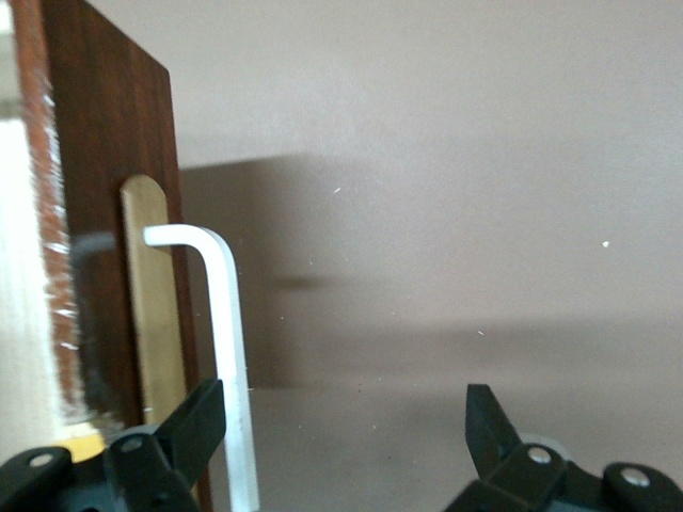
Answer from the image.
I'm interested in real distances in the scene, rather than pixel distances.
What is the distance between the spot at pixel <137, 138> and the spot at pixel <369, 377>, measured point to point? A rough figure will do. Answer in a sentence.
That's roughly 22 cm.
What is the distance between the spot at pixel <180, 432> and the spot at pixel <64, 429>, measured point to point? A rough figure will do. Answer in a sentence.
That's roughly 4 cm.
What is the distance between the spot at pixel <383, 449> and the spot at pixel <110, 185>, measured point to point? A rough figure will do. Answer in a sentence.
That's roughly 26 cm.
